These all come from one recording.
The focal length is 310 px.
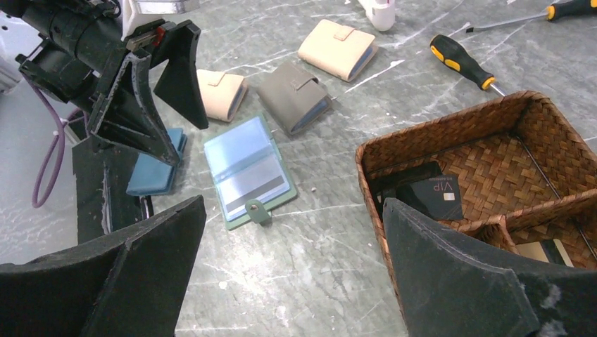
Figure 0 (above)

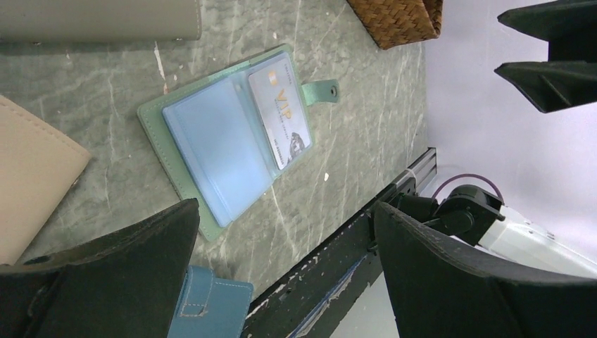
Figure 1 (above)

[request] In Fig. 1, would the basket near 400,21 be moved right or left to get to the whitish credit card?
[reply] left
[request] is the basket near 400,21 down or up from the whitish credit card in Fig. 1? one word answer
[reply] up
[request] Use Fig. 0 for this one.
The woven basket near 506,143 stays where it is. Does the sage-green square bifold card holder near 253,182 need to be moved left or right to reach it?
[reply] right
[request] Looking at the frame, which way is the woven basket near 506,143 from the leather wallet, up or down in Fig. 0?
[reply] down
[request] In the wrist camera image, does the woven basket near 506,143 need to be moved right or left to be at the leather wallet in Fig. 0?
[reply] left
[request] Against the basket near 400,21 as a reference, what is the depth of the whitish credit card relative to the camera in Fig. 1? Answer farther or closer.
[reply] closer
